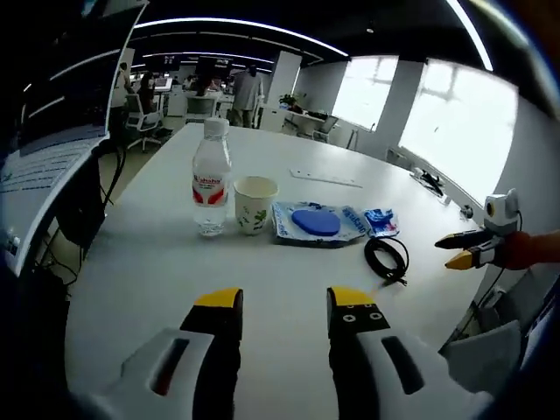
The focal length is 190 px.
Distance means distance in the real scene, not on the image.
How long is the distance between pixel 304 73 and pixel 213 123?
279.79 inches

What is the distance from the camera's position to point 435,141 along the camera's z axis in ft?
6.277

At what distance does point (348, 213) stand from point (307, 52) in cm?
594.7

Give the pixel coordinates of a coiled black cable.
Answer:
[387,258]

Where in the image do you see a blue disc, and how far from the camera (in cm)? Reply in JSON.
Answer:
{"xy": [314, 221], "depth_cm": 36.3}

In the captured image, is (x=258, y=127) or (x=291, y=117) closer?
(x=258, y=127)

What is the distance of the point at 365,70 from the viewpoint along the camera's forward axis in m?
3.014

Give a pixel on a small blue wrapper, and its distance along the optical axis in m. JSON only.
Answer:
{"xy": [381, 220], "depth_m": 0.431}

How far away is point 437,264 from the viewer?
365mm

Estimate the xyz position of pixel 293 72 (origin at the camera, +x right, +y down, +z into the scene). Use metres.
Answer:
(0.250, -4.408, 4.778)

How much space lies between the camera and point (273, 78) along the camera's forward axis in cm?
475.8

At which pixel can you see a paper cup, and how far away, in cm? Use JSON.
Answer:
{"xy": [255, 205], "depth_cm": 26.2}

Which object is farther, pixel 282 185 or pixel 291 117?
pixel 291 117

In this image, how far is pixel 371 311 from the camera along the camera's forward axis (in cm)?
7.7

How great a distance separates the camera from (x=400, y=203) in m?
0.640

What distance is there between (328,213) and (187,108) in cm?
259.3

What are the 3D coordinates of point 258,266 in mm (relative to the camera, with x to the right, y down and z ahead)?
(-40, 83, 258)

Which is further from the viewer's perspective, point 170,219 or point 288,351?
point 170,219

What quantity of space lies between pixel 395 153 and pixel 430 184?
98.6 cm

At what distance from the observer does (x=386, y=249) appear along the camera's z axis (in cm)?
36.0

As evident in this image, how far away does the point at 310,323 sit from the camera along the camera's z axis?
0.660ft

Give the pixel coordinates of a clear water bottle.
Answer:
(211,178)
